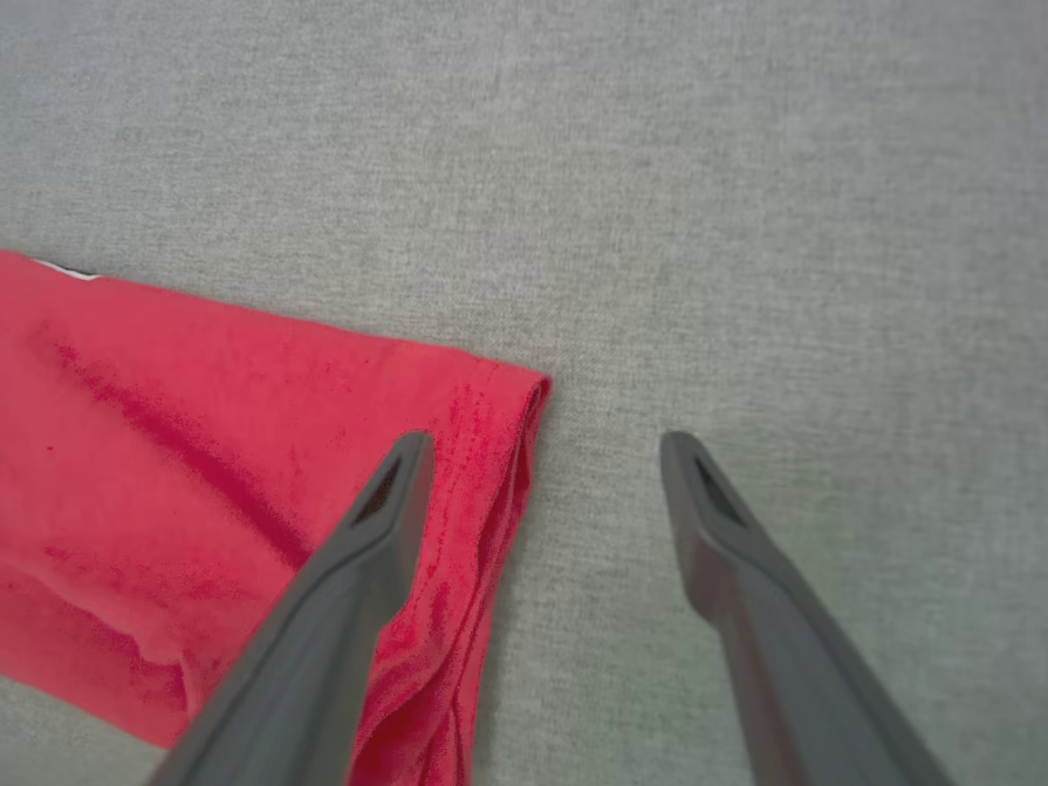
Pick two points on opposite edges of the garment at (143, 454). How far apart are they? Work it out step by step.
Physical span ≈ 13.0 cm
Edges: (88, 711), (179, 294)
Span in the image = sqrt((179 - 88)^2 + (711 - 294)^2) = 427 px
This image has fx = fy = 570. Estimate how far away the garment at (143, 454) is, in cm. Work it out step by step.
Depth = focal length * physical span / span in the image = 570 * 13.0 / 427 = 17.4 cm
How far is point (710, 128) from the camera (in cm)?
15.4
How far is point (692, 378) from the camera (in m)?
0.145
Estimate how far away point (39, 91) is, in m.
0.217
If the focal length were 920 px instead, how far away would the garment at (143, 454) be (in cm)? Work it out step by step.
Depth = focal length * physical span / span in the image = 920 * 13.0 / 427 = 28.0 cm
